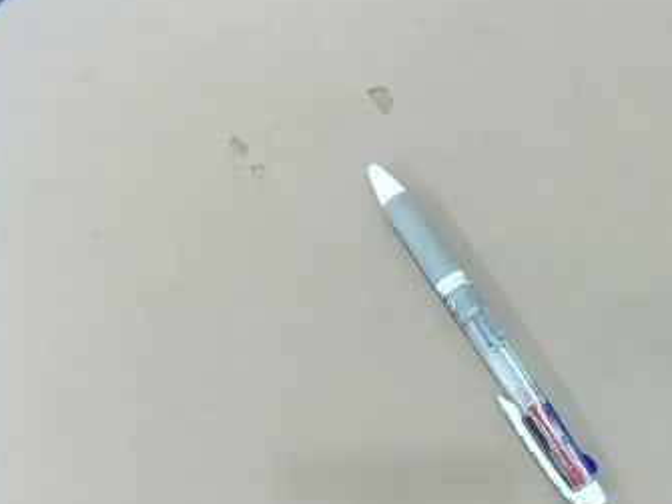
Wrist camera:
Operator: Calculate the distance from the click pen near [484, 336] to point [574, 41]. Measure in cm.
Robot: 11.9
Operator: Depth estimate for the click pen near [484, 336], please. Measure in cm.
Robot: 23.4
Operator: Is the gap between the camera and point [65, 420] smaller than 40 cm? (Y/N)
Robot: Y
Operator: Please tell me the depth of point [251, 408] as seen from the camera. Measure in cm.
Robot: 25.6
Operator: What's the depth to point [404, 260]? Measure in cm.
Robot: 25.4
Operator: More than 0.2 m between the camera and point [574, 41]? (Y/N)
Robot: Y
